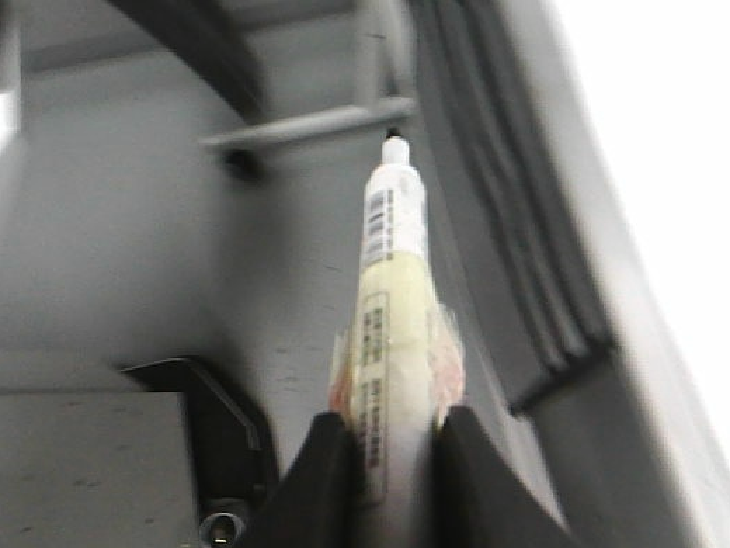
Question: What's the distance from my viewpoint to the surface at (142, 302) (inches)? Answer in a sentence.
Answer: The distance from the camera to the surface at (142, 302) is 45.1 inches.

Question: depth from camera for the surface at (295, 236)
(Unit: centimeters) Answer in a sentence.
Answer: From the viewpoint of this photo, the surface at (295, 236) is 118.6 centimeters away.

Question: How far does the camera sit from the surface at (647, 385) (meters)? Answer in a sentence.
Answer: The surface at (647, 385) sits 0.261 meters from the camera.

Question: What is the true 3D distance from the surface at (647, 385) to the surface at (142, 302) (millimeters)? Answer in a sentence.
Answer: A string stretched from the surface at (647, 385) to the surface at (142, 302) would measure 1003 millimeters.

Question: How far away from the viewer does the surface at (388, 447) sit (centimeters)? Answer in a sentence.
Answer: The surface at (388, 447) appears at a camera distance of 10.8 centimeters.

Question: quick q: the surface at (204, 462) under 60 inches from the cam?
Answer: Yes.

